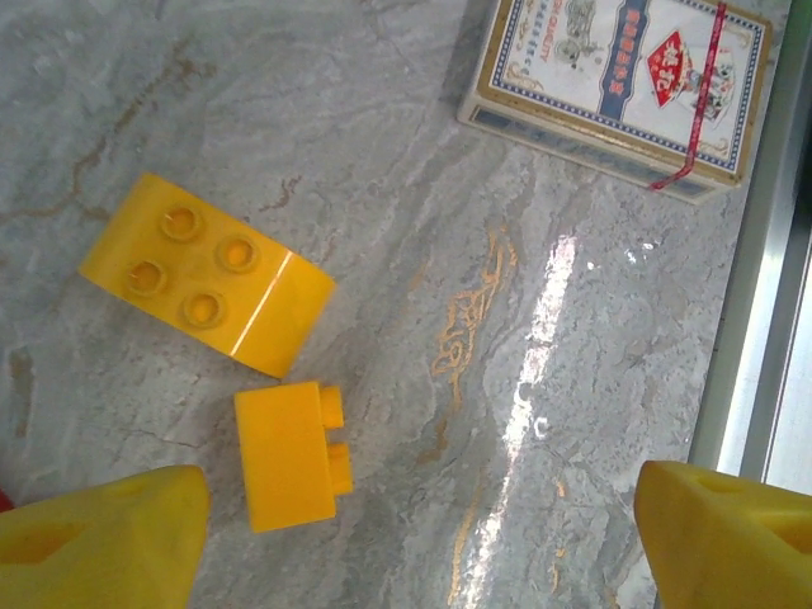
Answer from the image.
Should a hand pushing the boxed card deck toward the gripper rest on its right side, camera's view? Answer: yes
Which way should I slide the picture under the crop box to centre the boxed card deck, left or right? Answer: left
